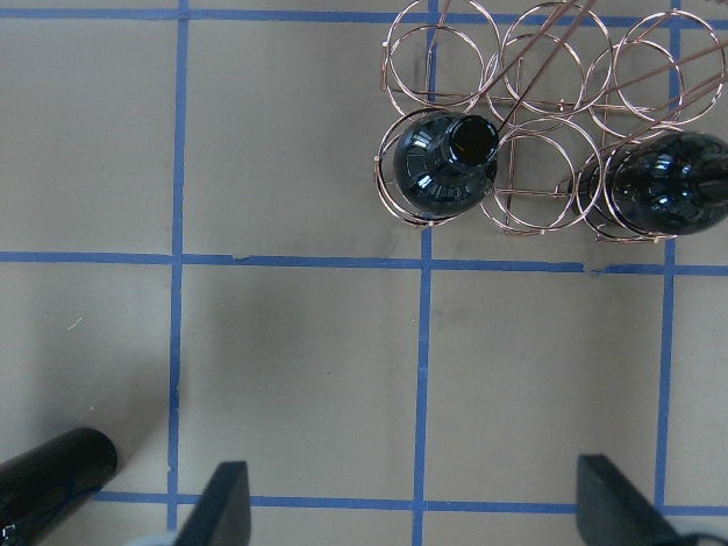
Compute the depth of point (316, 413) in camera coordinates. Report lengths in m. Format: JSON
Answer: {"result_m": 0.534}
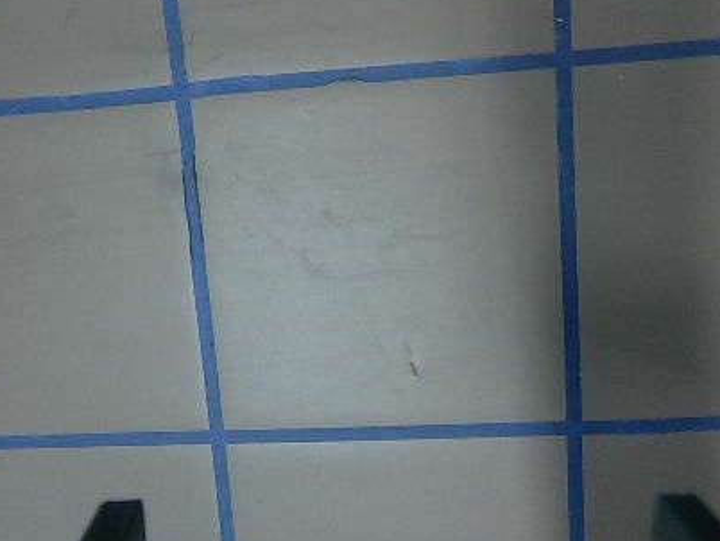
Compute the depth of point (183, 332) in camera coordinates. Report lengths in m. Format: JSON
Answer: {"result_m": 0.563}
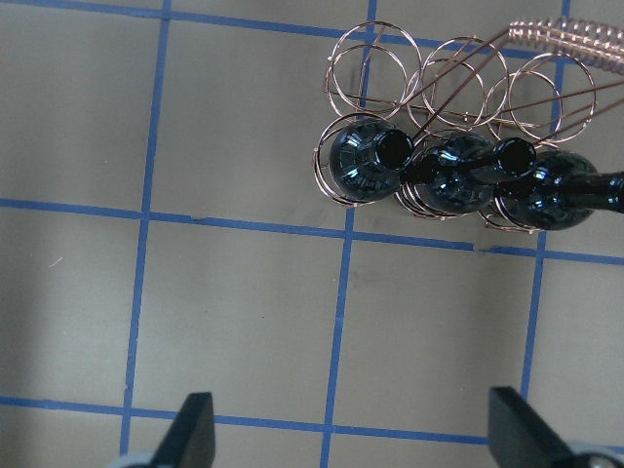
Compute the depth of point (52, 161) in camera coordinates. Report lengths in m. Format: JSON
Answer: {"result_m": 0.534}
